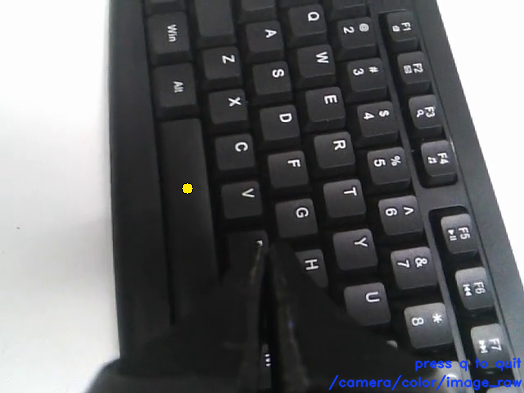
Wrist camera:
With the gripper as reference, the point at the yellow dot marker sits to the left.
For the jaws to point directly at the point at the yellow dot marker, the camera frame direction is up.
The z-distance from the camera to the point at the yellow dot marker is 15 centimeters.
